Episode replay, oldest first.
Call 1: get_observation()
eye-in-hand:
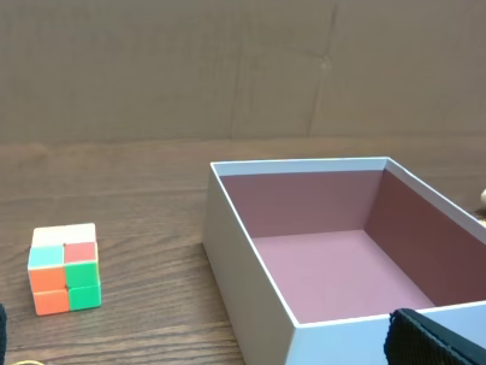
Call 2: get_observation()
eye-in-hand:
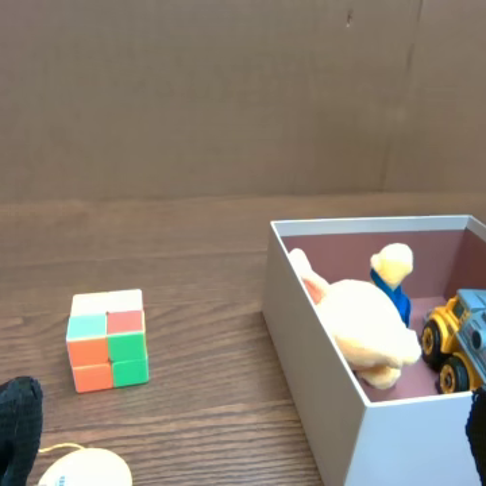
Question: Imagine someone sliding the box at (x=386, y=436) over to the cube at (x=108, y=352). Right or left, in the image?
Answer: left

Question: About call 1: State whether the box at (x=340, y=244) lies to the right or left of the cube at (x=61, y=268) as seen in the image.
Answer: right

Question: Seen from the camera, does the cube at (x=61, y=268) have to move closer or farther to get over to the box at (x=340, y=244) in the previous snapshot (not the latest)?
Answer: farther

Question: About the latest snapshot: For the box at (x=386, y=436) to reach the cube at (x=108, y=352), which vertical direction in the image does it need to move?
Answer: up

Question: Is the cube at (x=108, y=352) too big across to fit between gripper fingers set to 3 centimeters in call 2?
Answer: yes

